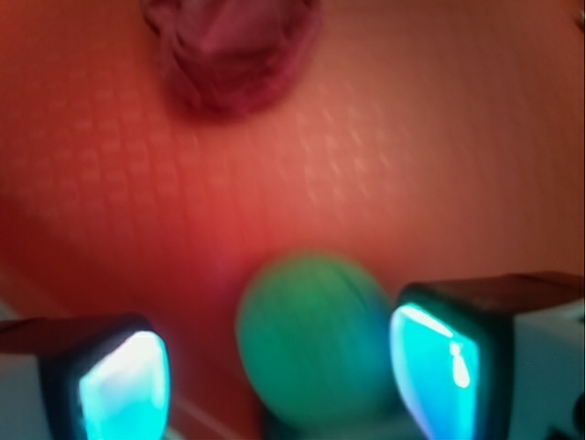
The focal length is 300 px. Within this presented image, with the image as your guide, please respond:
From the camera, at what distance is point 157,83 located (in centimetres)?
9.6

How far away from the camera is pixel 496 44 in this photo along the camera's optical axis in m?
0.10

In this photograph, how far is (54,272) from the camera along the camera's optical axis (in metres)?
0.10

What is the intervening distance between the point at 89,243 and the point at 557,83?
17.9 cm

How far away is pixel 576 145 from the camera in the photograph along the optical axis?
103mm

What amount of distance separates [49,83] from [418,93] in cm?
12.4

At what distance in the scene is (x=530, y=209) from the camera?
0.10 meters

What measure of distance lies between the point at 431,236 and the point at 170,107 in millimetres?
96

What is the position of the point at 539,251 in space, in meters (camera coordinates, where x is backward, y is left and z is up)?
(-0.103, -0.095, -0.010)

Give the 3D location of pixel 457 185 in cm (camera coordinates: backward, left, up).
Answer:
(-10.1, -6.1, 1.3)

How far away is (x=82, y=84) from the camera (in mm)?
94

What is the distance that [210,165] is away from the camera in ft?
0.32

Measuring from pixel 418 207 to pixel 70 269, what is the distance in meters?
0.12

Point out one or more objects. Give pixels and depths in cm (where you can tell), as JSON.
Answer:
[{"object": "red wad", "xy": [230, 50], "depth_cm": 6.3}, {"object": "green ball", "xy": [311, 339]}]

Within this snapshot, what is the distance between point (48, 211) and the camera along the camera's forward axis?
0.312 ft
